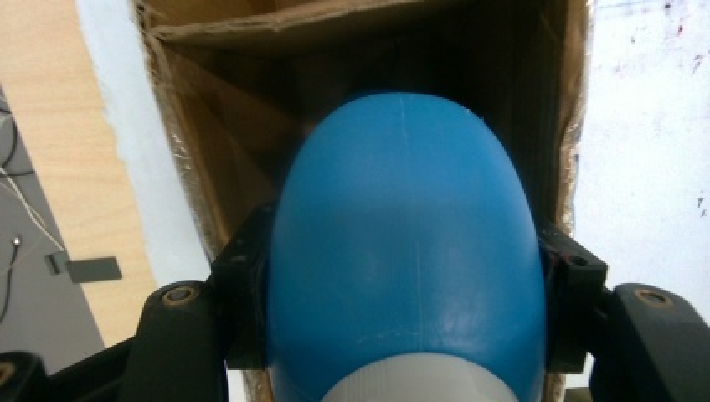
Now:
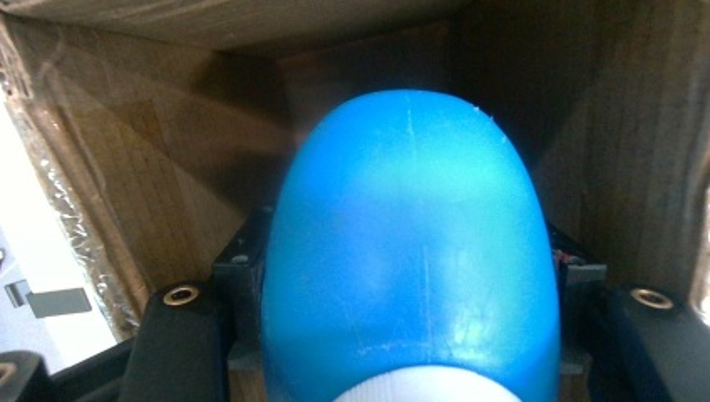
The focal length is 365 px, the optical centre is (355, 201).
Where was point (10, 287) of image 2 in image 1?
[49, 257]
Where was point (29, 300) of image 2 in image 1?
[67, 268]
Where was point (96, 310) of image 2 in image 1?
[126, 278]
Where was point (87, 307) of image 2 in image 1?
[118, 275]
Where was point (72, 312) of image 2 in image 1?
[105, 279]
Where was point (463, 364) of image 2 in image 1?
moved
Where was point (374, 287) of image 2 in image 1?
moved
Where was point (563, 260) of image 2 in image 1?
on the gripper
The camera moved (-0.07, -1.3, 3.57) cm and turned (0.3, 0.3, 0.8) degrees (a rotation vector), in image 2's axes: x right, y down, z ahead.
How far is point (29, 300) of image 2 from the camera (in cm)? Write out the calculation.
Match in image 1: (67, 268)
Lens distortion: small
Corrected for the turn = (67, 268) rotated by (-0.3, -0.3, -0.8) degrees = (65, 274)
Parallax in x = 65 - 29 = 36 px
Pixels from centre = 65 - 355 = -290 px
Depth = (focal length · move right - pixels from centre · move ahead) / parallax = (365 · (-0.07) - (-290) · 3.57) / 36 = (-25.55 - (-1035.3)) / 36 = 1009.75 / 36 = 28.0 cm
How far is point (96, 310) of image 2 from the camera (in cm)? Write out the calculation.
Match in image 1: (126, 278)
Lens distortion: small
Corrected for the turn = (126, 278) rotated by (-0.3, -0.3, -0.8) degrees = (124, 283)
Parallax in x = 124 - 96 = 28 px
Pixels from centre = 124 - 355 = -231 px
Depth = (focal length · move right - pixels from centre · move ahead) / parallax = (365 · (-0.07) - (-231) · 3.57) / 28 = (-25.55 - (-824.67)) / 28 = 799.12 / 28 = 28.5 cm
